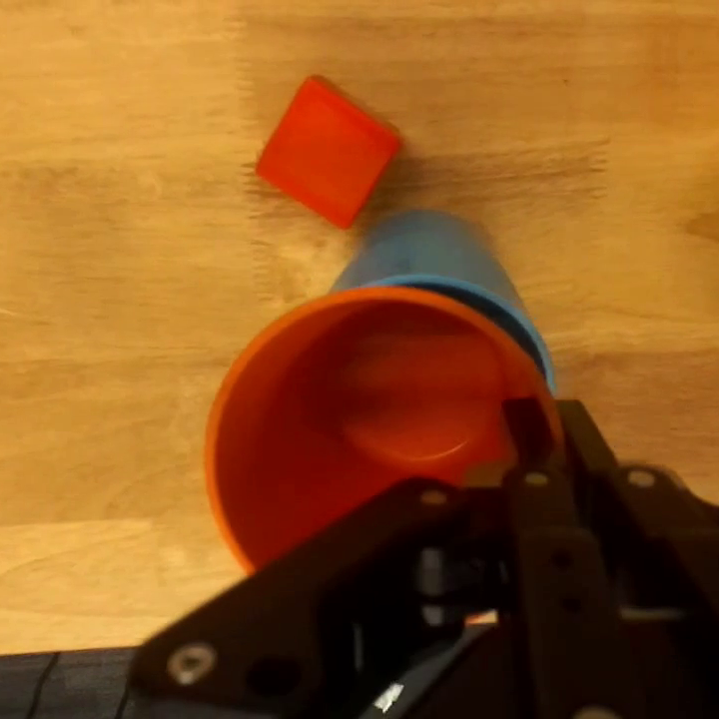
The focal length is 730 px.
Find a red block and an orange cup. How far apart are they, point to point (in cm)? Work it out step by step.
Red block: at (329, 153), depth: about 24.4 cm
Orange cup: at (368, 385), depth: about 22.5 cm
Difference in the image plane: about 7.8 cm
Depth difference = 24.4 - 22.5 = 1.9 cm
Straight-line distance = sqrt(difference in the image plane^2 + depth difference^2) = sqrt(7.8^2 + 1.9^2) = 8.0 cm
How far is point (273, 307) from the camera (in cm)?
29.3
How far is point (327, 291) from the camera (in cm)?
29.1
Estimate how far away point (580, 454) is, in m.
0.141
